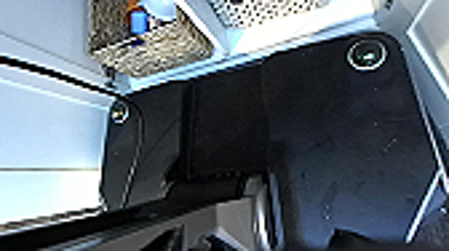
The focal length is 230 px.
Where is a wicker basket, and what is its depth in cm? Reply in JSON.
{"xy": [175, 46], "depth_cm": 65.3}
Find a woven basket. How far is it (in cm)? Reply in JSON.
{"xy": [244, 14], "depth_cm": 64.7}
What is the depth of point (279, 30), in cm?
67.2
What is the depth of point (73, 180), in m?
0.609
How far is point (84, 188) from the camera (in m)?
0.632
